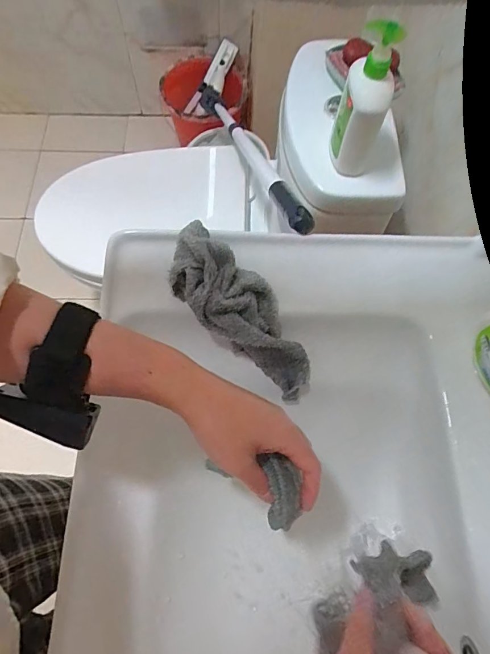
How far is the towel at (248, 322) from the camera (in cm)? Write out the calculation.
Opposite edges: (175, 247), (310, 373)
True size ≈ 18.7 cm
Apparent size = √((310 - 175)² + (373 - 247)²) = 185 px
Focal length ≈ 420 px
Distance from the camera = focal length · true size / apparent size = 420 · 18.7 / 185 = 42.5 cm
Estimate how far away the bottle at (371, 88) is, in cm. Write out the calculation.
Opposite edges: (388, 19), (344, 176)
True size ≈ 21.0 cm
Apparent size = √((388 - 344)² + (176 - 19)²) = 163 px
Distance from the camera = focal length · true size / apparent size = 420 · 21.0 / 163 = 54.1 cm
